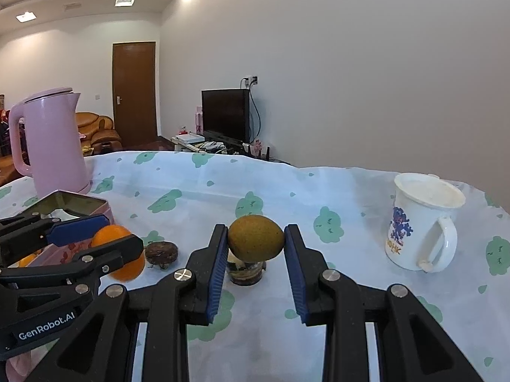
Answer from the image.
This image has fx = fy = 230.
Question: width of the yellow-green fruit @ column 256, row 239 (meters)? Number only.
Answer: 0.028

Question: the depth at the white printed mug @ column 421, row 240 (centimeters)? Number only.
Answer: 19.7

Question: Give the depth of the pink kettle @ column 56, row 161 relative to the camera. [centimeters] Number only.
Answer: 32.4

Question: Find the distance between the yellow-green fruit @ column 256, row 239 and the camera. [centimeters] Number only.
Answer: 10.9

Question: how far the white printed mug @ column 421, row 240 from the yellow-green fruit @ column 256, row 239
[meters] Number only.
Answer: 0.208

